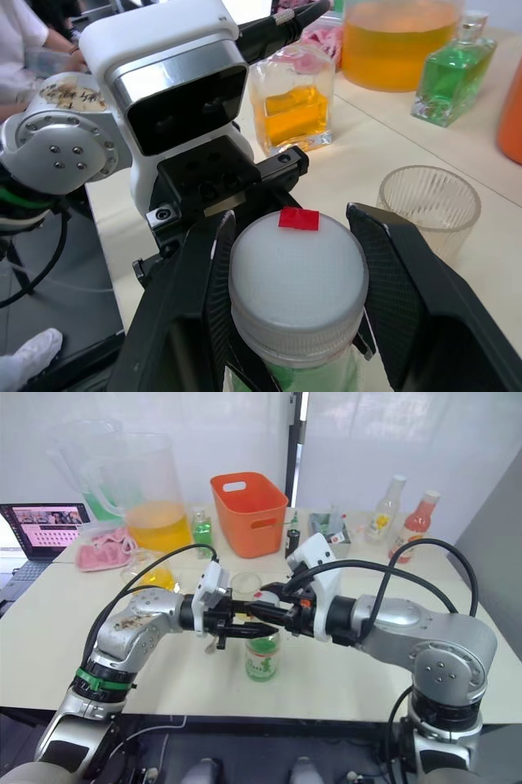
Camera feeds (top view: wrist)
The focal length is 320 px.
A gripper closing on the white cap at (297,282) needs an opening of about 3 cm.
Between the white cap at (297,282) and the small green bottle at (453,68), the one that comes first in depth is the white cap.
